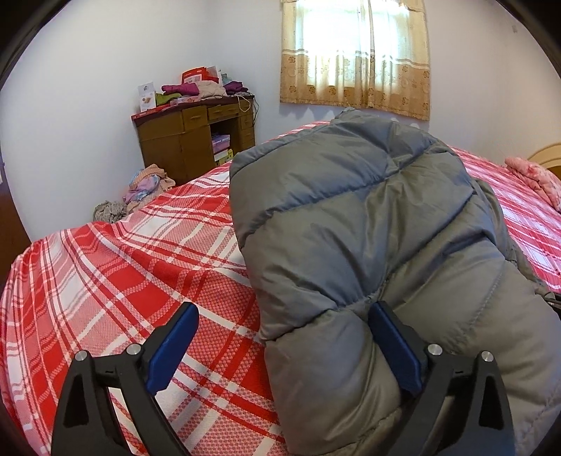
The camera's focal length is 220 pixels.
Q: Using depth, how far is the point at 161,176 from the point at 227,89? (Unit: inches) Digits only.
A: 42.7
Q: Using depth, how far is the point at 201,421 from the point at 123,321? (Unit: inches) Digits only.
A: 4.0
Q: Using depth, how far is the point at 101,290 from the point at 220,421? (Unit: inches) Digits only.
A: 6.4
